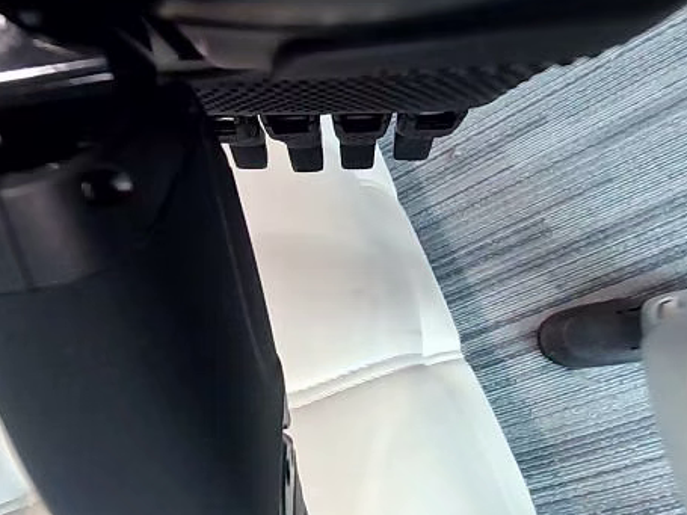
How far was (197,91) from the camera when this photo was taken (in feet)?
0.200

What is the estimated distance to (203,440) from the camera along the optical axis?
0.062 meters

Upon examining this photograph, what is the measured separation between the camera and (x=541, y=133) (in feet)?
1.931

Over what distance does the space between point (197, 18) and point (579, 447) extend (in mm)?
637

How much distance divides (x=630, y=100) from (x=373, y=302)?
46.6cm

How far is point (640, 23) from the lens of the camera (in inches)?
2.13

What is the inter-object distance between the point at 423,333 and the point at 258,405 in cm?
26.7

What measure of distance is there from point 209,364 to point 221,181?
25mm

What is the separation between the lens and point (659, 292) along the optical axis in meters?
0.534

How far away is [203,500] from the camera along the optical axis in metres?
0.065

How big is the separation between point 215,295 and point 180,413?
0.015m

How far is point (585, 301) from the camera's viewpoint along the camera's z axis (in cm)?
55.9

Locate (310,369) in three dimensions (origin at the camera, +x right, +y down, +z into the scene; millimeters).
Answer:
(-19, 62, 257)

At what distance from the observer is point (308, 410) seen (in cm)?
24.9

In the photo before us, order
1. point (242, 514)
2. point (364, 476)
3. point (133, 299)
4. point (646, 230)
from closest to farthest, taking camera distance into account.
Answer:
point (133, 299)
point (242, 514)
point (364, 476)
point (646, 230)

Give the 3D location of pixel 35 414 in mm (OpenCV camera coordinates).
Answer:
(-37, 19, 54)

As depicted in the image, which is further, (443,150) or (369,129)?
(443,150)

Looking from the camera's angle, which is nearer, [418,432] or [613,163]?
[418,432]

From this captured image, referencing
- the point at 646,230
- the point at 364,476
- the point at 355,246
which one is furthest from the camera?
the point at 646,230

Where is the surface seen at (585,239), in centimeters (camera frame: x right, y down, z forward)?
(28.5, -2.2, 56.1)

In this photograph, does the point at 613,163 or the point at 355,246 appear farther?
the point at 613,163

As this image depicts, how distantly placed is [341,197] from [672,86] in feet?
1.521

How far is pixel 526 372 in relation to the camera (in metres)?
0.583
